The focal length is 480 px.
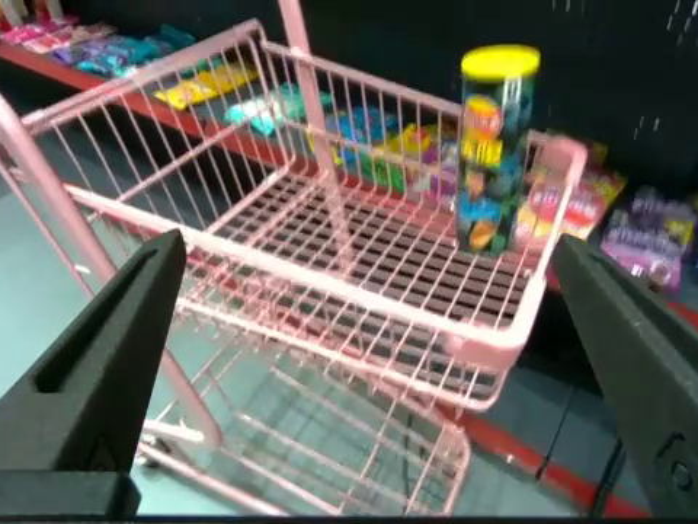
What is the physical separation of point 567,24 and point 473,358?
2.284 ft

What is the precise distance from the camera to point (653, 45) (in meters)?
0.731

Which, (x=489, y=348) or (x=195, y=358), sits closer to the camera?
(x=489, y=348)

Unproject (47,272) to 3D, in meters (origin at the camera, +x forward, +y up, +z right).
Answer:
(1.428, -0.035, -0.936)

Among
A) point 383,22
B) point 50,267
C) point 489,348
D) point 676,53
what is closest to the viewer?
point 489,348

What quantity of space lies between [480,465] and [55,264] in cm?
135.0

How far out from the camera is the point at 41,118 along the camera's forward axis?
41.9 cm

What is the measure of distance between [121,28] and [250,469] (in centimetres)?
131.1

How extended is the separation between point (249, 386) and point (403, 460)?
38.1 cm

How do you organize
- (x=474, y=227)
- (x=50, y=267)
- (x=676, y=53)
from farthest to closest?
(x=50, y=267) > (x=676, y=53) > (x=474, y=227)

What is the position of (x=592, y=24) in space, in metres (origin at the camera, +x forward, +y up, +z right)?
(0.757, 0.376, 0.385)

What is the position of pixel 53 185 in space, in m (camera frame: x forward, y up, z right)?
(0.387, 0.064, -0.248)

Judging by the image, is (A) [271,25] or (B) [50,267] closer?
(A) [271,25]

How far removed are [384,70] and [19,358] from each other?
3.874 ft

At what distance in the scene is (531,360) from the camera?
3.333 feet

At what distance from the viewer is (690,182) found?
810mm

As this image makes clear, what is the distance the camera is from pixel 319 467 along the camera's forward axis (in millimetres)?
955

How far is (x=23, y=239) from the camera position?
1.528 metres

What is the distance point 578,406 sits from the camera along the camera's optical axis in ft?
3.118

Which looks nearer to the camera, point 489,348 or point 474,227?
point 489,348

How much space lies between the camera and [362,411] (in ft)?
3.392

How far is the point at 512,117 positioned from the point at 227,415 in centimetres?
86.3

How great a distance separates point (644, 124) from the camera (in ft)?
2.621
